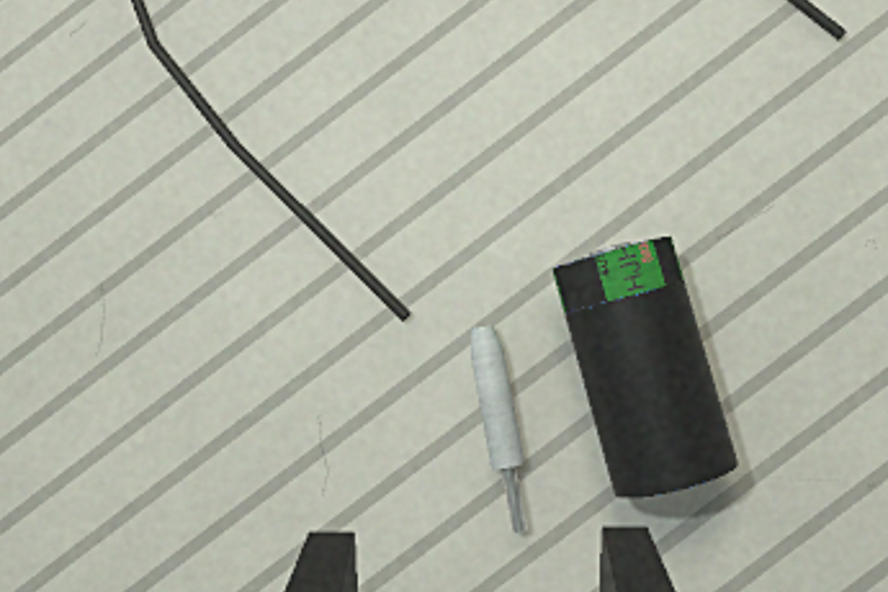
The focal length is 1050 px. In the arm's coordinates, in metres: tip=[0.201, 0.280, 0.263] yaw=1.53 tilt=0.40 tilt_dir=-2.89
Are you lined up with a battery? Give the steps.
Battery: at (644, 369)
Going straight down, the gripper lands at: (555, 402)
Offset right in the image: about 0.024 m
Offset up in the image: about 0.012 m
Image right, in the arm's axes = (cos(yaw), sin(yaw)) = (cos(1.53), sin(1.53)) = (0.041, 0.999)
Image up, in the arm's axes = (-sin(yaw), cos(yaw)) = (-0.999, 0.041)
Move = offset right * image right + offset up * image up = 0.024 * (0.041, 0.999) + 0.012 * (-0.999, 0.041) = (-0.011, 0.024) m
Goal = tip + move = (0.201, 0.280) + (-0.011, 0.024) = (0.190, 0.304) m
Distance to move = sqrt((-0.011)^2 + 0.024^2) = 0.026 m
Lined up (within 0.02 m)? 0.026 >= 0.02, so no
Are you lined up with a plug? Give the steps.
Plug: at (498, 415)
Going straight down, the gripper lands at: (555, 402)
Offset right in the image: about -0.015 m
Offset up in the image: about -0.003 m
Image right, in the arm's axes = (cos(yaw), sin(yaw)) = (cos(1.53), sin(1.53)) = (0.041, 0.999)
Image up, in the arm's axes = (-sin(yaw), cos(yaw)) = (-0.999, 0.041)
Move = offset right * image right + offset up * image up = -0.015 * (0.041, 0.999) + (-0.003) * (-0.999, 0.041) = (0.002, -0.015) m
Goal = tip + move = (0.201, 0.280) + (0.002, -0.015) = (0.203, 0.265) m
Distance to move = sqrt(0.002^2 + (-0.015)^2) = 0.015 m
Lined up (within 0.02 m)? 0.015 < 0.02, so yes
